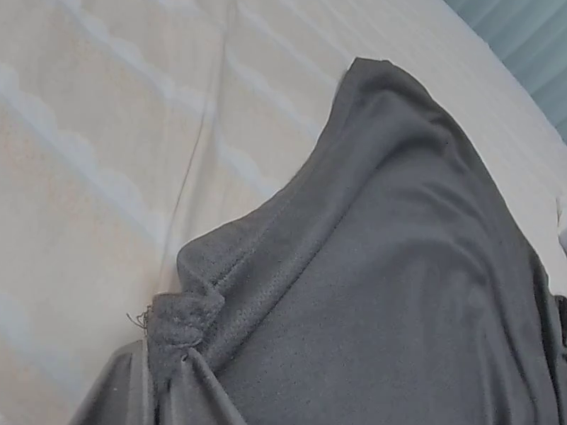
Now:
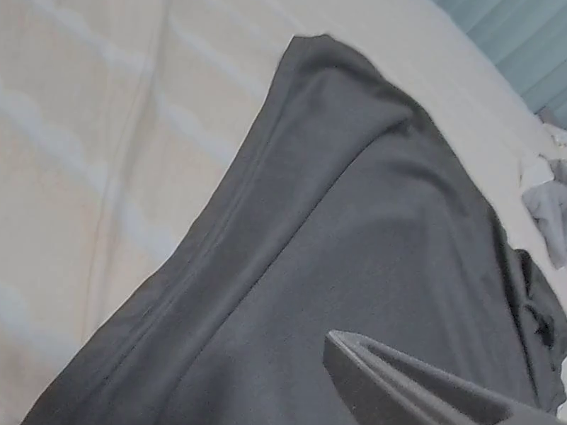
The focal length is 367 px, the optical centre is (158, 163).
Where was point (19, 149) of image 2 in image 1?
[74, 196]
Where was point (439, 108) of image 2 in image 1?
[483, 147]
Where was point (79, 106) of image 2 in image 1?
[136, 149]
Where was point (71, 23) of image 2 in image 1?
[127, 55]
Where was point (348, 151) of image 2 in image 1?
[403, 200]
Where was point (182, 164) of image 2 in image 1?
[242, 215]
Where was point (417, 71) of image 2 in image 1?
[461, 107]
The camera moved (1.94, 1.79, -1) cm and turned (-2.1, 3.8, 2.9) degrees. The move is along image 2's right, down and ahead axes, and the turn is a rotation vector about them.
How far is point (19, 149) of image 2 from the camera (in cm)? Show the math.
Match in image 1: (74, 196)
Lens distortion: small
With the camera's turn undone = (74, 196) rotated by (2.1, -3.8, -2.9) degrees = (50, 188)
Shift in y = 188 - 149 = 39 px
Pixels from centre = 188 - 163 = 25 px
Depth = (focal length * move down - pixels from centre * move ahead) / shift = (367 * 1.79 - 25 * (-1)) / 39 = (656.93 - (-25)) / 39 = 681.93 / 39 = 17.5 cm
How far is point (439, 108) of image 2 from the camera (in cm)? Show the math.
Match in image 1: (483, 147)
Lens distortion: too large to triangulate
Depth by eye ≈ 43.5 cm
